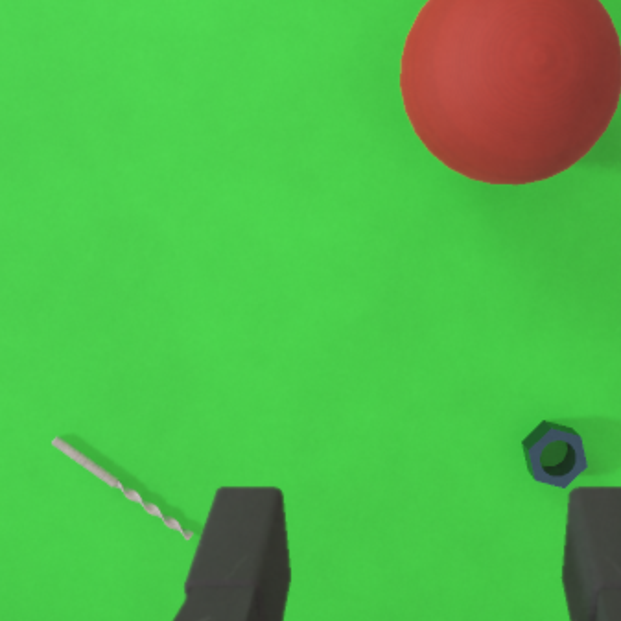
Is the gripper currently to the right of the drill bit, so that it must move left?
yep

Robot self-check: advance 3.4 inches in gripper direction; still short of the ball?
yep

Shift the hand to face the ball: how much over and up or down?
right: 0.9 inches; up: 1.5 inches

Could you tell me the side and height adjustment to line the gripper up with the spot at pixel (x=198, y=80)?
left: 3.0 inches; up: 1.0 inches

For the nut, what's the left/right correction for the gripper?
right: 2.0 inches

Is the spot at pixel (x=199, y=295) rightward of where the gripper currently is?
nope

